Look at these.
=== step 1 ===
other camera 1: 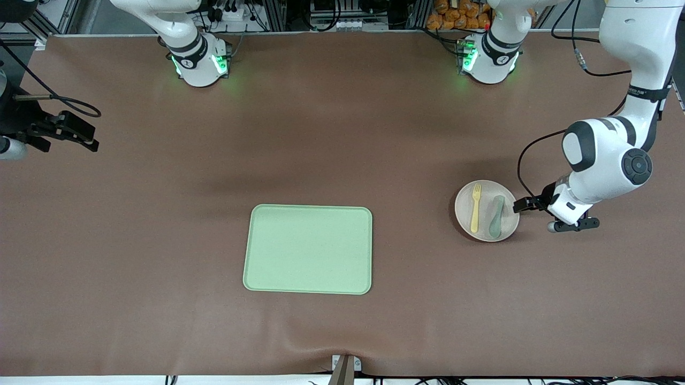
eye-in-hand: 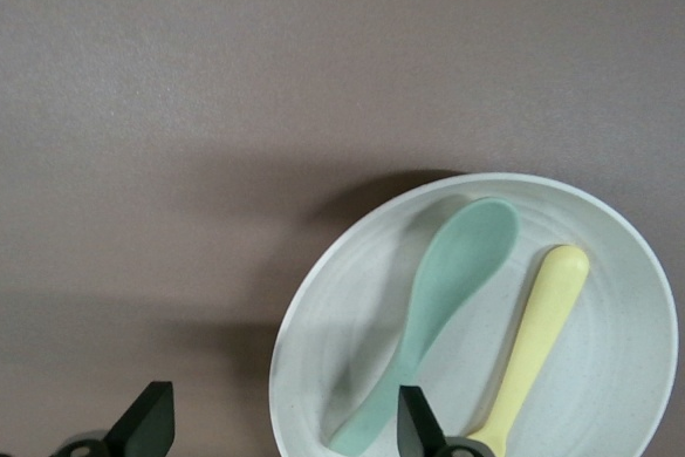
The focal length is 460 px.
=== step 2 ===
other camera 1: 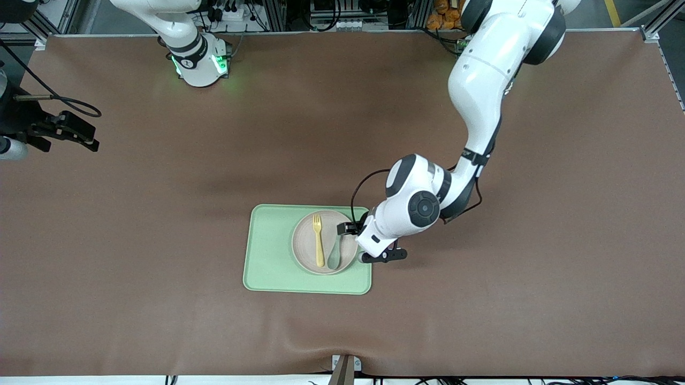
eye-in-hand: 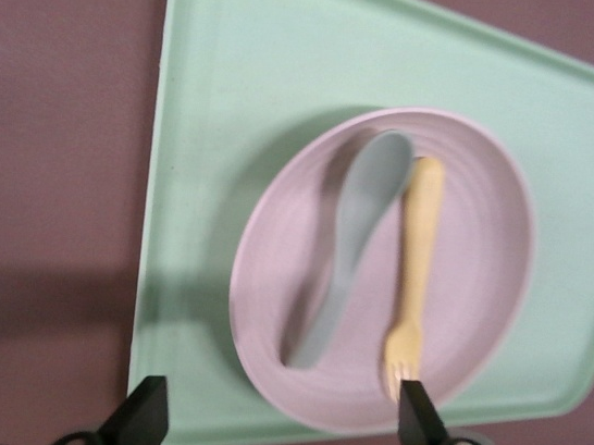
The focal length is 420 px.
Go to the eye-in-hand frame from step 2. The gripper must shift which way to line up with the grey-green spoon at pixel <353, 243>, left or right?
Right.

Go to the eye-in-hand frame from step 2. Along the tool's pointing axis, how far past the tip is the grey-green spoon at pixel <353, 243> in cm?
Roughly 6.5 centimetres.

